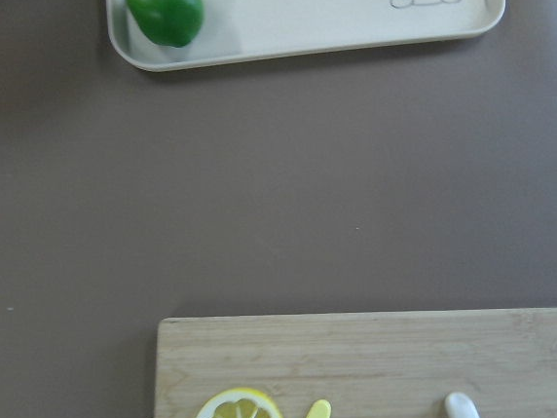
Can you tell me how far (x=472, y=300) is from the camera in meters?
0.319

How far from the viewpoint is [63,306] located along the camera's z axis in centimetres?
30.0

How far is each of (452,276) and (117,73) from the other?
0.935ft

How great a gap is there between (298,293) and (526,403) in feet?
0.539

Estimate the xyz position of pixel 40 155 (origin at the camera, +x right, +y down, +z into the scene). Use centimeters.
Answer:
(-16.8, -3.8, 32.0)

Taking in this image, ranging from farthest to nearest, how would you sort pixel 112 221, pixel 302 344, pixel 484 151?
pixel 484 151 > pixel 112 221 > pixel 302 344

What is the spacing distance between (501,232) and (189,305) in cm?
23.0

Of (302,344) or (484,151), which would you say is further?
(484,151)

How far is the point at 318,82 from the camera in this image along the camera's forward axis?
345 mm

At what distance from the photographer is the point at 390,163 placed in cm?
33.6

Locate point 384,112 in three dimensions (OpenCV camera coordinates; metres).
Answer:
(0.080, -0.073, 0.343)

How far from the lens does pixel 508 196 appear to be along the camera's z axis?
336mm

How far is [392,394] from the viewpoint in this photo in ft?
0.944

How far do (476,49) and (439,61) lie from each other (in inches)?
1.29

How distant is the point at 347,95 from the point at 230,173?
0.107 m

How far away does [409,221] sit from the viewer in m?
0.328

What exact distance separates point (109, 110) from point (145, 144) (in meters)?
0.037

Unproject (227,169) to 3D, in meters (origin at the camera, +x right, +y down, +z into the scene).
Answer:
(-0.037, -0.029, 0.327)

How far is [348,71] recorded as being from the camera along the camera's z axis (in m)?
0.347

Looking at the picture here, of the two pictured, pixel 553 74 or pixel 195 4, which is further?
pixel 553 74

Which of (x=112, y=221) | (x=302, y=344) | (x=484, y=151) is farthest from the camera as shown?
(x=484, y=151)

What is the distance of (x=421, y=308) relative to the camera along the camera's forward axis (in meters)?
0.316
